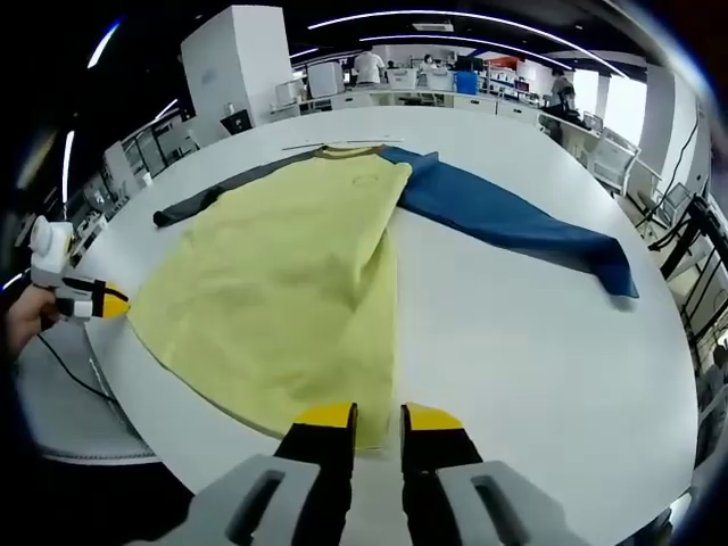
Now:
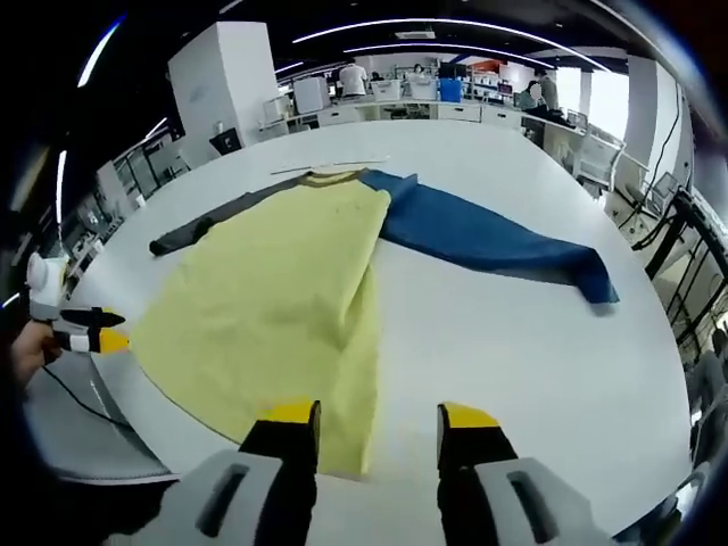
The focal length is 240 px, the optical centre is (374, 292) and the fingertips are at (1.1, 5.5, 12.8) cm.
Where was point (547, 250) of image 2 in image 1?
[568, 235]
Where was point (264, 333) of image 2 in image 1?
[273, 294]
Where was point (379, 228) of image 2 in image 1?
[397, 197]
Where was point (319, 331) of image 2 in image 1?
[330, 290]
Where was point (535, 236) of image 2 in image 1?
[555, 220]
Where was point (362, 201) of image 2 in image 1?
[380, 173]
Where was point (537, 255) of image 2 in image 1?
[558, 238]
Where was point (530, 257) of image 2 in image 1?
[551, 239]
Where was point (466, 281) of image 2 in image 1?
[485, 257]
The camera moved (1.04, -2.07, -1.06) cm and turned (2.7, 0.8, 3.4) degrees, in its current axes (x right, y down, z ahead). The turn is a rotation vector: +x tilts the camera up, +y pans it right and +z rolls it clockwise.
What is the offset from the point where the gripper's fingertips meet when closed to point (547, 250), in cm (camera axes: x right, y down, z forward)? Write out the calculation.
Match in image 1: (568, 235)
Lens distortion: too large to triangulate
Depth by eye: about 19.8 cm
Right of the camera: about 17.7 cm
Down from the camera: about -4.3 cm
Offset = (right, down, depth) - fingertips = (17.7, -4.3, 19.8) - (1.1, 5.5, 12.8) = (16.6, -9.8, 7.0) cm
Between the fingers? no
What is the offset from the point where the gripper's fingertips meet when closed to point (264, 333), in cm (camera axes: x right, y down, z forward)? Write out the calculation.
Match in image 1: (273, 294)
Lens distortion: too large to triangulate
Depth by eye: about 18.9 cm
Right of the camera: about -9.5 cm
Down from the camera: about 3.6 cm
Offset = (right, down, depth) - fingertips = (-9.5, 3.6, 18.9) - (1.1, 5.5, 12.8) = (-10.6, -1.9, 6.1) cm
Between the fingers? no
